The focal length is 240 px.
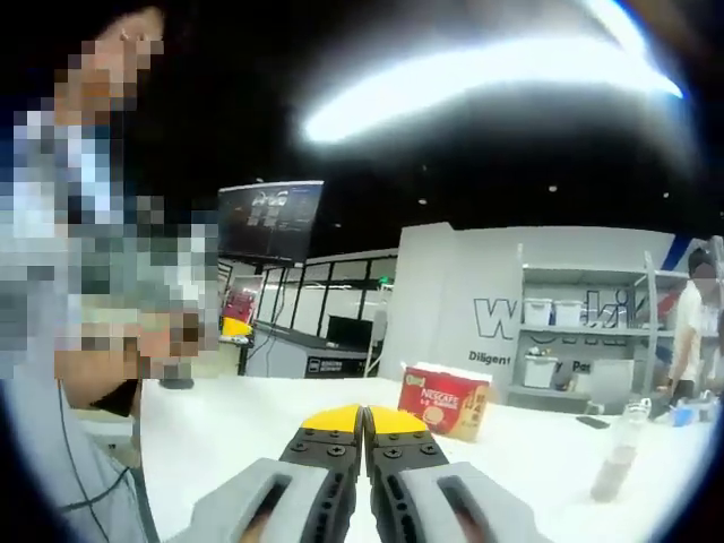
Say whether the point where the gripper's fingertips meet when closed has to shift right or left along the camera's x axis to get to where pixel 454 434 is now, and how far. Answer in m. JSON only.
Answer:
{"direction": "right", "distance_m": 0.226}

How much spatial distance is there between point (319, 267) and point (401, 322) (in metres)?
3.012

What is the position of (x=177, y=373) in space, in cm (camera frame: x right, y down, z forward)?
(-50.3, 21.9, 47.5)

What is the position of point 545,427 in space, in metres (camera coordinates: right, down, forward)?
(0.626, 0.460, 0.541)

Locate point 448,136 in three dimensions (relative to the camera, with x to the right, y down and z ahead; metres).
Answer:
(0.756, -1.386, 1.687)

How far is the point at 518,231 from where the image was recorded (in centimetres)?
248.6

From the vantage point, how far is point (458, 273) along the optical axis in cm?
289.0

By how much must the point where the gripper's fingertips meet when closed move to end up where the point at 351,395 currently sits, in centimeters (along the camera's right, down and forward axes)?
(-5.6, 33.1, 71.6)

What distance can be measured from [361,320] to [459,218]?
7.233 ft

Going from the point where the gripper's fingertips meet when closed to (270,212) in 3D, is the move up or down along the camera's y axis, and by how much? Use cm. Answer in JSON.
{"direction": "up", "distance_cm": 37.5}

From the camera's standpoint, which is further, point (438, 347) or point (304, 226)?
point (438, 347)

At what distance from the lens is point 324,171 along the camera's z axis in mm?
2515

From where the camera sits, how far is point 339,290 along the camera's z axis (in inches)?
191.29

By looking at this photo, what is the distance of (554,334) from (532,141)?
1940 millimetres

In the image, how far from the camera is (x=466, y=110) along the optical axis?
53.34 inches

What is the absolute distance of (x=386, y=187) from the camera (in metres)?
2.628

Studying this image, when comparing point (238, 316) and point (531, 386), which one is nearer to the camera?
point (238, 316)

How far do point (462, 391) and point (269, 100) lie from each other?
2.451 meters

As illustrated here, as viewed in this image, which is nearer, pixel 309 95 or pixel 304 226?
pixel 304 226

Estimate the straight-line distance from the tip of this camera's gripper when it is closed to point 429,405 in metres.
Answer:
0.541

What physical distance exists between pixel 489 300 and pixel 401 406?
2.395m

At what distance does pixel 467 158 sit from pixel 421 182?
25.34 inches

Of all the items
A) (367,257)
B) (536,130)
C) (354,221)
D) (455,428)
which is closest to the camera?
(455,428)

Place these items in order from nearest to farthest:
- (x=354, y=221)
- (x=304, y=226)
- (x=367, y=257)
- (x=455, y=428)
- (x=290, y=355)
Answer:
(x=455, y=428)
(x=304, y=226)
(x=290, y=355)
(x=354, y=221)
(x=367, y=257)

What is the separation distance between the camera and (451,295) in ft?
9.447

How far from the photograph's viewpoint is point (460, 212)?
270.7 cm

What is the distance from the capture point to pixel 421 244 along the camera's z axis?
3.107 meters
